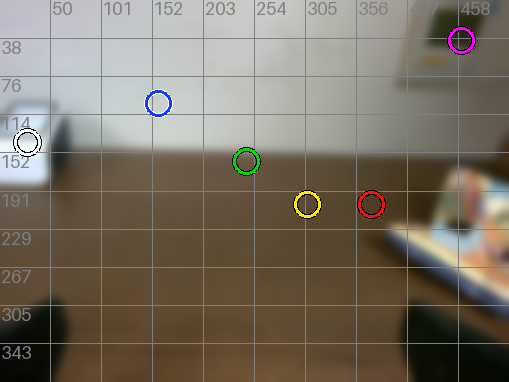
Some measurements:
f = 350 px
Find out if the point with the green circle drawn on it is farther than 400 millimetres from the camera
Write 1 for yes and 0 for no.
1

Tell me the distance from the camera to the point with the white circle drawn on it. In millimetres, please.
450 millimetres.

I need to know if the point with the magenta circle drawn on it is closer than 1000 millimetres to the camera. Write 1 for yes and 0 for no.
1

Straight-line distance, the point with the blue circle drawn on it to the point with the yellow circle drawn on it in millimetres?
304 millimetres.

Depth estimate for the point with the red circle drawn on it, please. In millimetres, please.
502 millimetres.

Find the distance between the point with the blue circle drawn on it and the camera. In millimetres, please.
576 millimetres.

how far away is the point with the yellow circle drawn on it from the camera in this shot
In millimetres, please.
487 millimetres.

